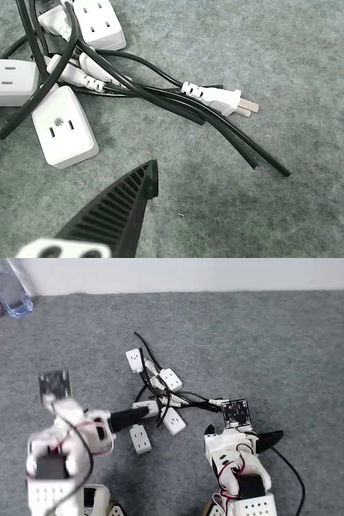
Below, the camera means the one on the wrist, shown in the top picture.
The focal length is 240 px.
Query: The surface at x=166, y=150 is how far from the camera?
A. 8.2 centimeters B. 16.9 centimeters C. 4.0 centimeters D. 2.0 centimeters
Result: B. 16.9 centimeters
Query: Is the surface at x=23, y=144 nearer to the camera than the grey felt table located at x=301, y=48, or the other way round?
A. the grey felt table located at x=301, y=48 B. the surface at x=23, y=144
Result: B. the surface at x=23, y=144
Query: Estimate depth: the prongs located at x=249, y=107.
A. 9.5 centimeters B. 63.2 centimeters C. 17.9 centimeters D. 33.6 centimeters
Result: C. 17.9 centimeters
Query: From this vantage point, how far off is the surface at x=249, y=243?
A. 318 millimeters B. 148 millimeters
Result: B. 148 millimeters
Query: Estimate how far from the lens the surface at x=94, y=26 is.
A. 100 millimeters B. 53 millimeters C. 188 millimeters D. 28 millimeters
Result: C. 188 millimeters
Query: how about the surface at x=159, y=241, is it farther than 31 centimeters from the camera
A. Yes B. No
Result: B. No
